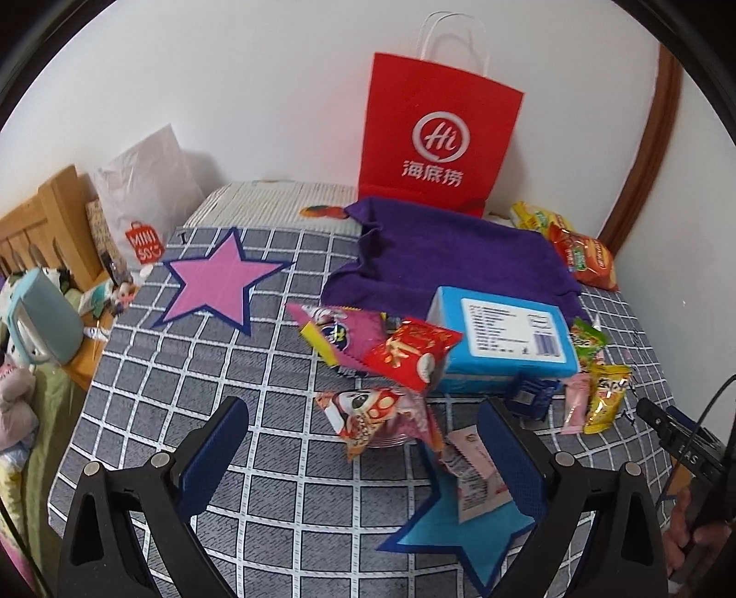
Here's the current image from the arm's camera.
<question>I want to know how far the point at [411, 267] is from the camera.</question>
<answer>Depth: 36.0 centimeters.</answer>
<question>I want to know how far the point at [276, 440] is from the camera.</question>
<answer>Depth: 20.9 centimeters.</answer>
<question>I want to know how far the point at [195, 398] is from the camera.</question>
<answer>Depth: 21.7 centimeters.</answer>
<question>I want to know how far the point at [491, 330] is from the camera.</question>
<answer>Depth: 23.6 centimeters.</answer>
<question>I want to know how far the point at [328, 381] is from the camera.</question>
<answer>Depth: 24.9 centimeters.</answer>
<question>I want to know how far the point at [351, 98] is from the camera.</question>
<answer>Depth: 38.2 centimeters.</answer>
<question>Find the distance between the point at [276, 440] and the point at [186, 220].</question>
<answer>About 44.4 centimeters, straight-line.</answer>
